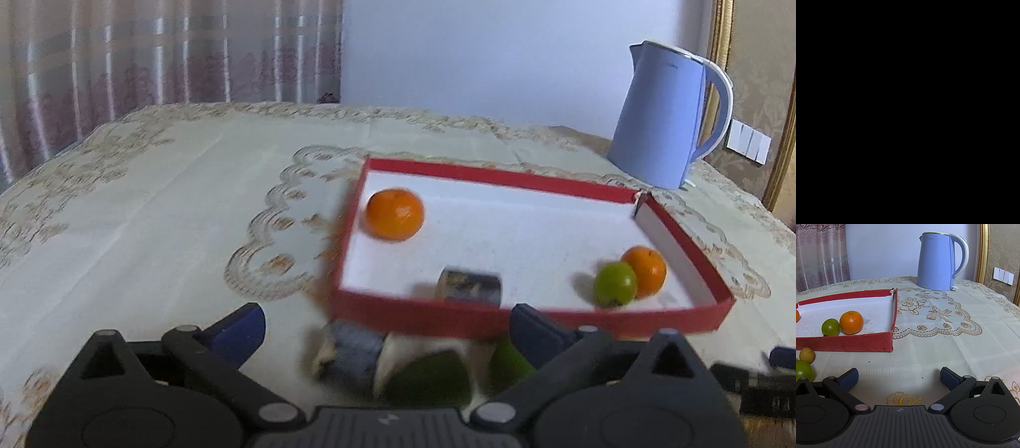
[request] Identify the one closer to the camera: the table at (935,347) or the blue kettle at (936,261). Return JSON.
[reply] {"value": "table"}
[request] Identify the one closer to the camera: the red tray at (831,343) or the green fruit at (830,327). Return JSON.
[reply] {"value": "red tray"}
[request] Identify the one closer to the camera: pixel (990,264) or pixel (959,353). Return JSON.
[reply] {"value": "pixel (959,353)"}
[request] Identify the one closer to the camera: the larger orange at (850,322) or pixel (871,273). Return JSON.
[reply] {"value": "larger orange at (850,322)"}
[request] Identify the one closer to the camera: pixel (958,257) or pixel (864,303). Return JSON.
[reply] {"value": "pixel (864,303)"}
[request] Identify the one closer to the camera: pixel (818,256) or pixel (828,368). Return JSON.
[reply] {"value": "pixel (828,368)"}
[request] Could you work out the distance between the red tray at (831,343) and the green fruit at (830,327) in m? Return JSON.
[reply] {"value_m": 0.039}
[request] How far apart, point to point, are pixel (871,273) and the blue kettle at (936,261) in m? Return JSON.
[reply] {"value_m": 0.905}
